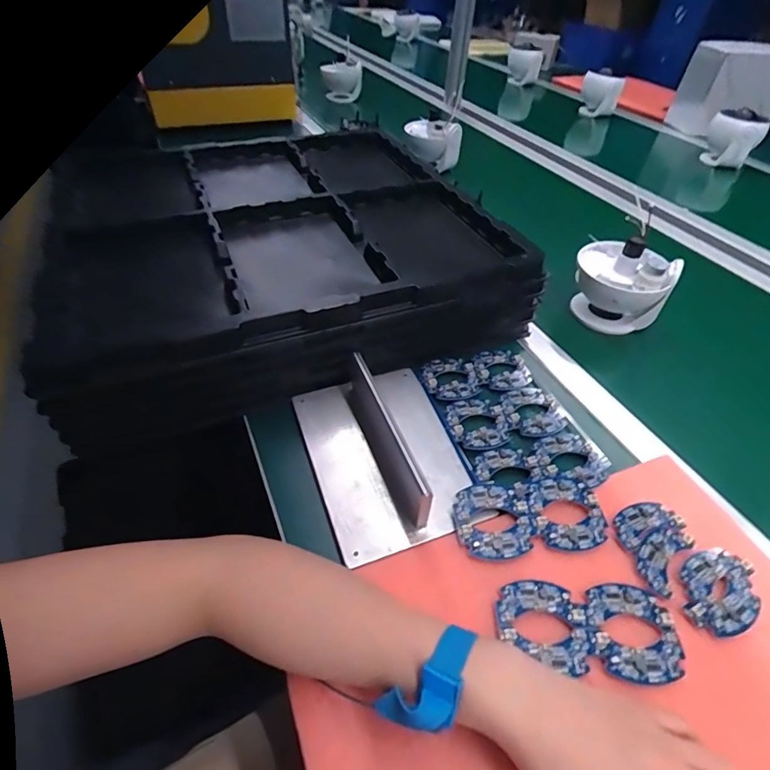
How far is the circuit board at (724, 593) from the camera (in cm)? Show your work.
Edge pixels: (719, 548), (720, 638)
Physical size: about 6.9 cm
Size in pixels = sqrt((720 - 719)^2 + (638 - 548)^2) = 90 px
Focal length: about 460 px
Depth = focal length * physical size / size in pixels = 460 * 6.9 / 90 = 35.3 cm
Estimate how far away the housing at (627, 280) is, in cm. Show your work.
Edge pixels: (575, 274), (682, 274)
Physical size: about 14.1 cm
Size in pixels = 682 - 575 = 107 px
Depth = focal length * physical size / size in pixels = 460 * 14.1 / 107 = 60.6 cm
